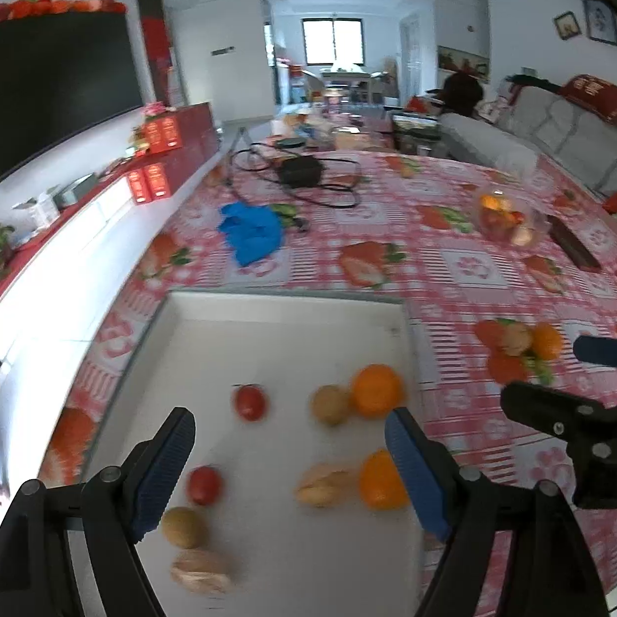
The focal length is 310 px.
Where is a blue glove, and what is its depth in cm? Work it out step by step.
Pixel: (253, 230)
Edge pixels: (226, 241), (275, 213)
Size in the image = sqrt((275 - 226)^2 + (241 - 213)^2) = 56 px
True size ≈ 6.8 cm
Distance = focal length * true size / size in the image = 310 * 6.8 / 56 = 37.6 cm
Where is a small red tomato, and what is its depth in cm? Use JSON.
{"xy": [204, 487], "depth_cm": 15.8}
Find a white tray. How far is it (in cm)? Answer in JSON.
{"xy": [339, 572], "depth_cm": 13.3}
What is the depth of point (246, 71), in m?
3.199
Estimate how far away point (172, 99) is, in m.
2.515
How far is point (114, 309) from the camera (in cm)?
25.5
